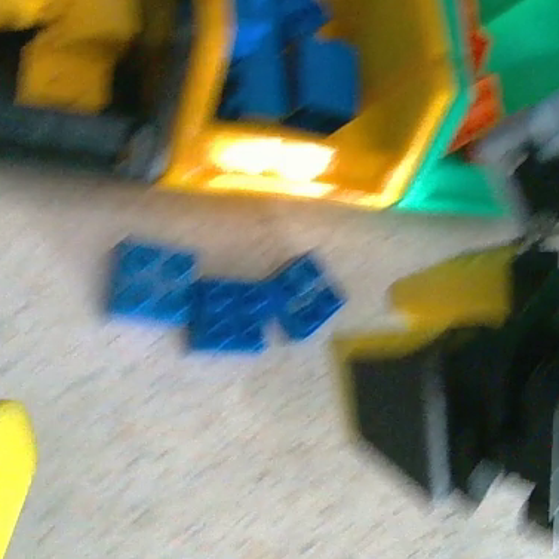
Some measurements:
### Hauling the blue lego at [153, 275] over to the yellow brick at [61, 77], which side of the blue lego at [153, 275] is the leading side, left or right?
left

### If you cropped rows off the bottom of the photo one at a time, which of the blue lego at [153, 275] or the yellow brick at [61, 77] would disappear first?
the blue lego

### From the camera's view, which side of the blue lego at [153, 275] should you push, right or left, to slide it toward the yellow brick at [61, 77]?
right

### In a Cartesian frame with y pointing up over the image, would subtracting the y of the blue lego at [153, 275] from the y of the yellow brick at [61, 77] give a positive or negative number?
positive

